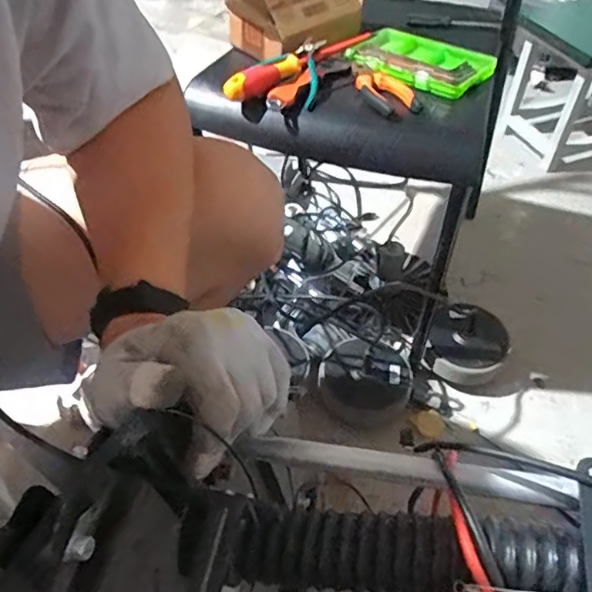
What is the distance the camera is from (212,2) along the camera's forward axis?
209.7 cm

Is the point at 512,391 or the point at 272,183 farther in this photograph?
the point at 512,391

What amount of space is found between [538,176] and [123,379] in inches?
53.60

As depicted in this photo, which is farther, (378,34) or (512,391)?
(512,391)

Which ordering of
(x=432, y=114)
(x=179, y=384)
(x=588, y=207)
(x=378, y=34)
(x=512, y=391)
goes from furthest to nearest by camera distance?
1. (x=588, y=207)
2. (x=512, y=391)
3. (x=378, y=34)
4. (x=432, y=114)
5. (x=179, y=384)

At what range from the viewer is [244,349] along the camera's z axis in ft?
1.011

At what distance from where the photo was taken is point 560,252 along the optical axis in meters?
1.165

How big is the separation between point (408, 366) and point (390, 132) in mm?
383

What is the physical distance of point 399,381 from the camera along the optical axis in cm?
87.4

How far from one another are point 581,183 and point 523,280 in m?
0.377

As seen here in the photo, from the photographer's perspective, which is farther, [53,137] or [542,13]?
[542,13]

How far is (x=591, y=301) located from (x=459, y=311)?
13.72 inches

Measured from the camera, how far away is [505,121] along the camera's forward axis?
4.666 feet

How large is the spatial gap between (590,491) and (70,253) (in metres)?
0.442

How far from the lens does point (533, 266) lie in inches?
45.80

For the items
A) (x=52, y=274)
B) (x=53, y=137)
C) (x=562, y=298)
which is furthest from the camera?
(x=562, y=298)

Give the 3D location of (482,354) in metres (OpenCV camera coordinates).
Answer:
(0.307, 0.096, 0.909)

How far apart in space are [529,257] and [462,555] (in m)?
1.005

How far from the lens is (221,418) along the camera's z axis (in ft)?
0.915

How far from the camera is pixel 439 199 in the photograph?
128.8 cm

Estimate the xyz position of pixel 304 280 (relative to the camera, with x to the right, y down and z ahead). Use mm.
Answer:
(13, -25, 919)

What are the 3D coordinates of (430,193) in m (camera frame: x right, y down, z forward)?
(0.314, -0.238, 1.290)

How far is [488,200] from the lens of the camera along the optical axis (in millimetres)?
1261
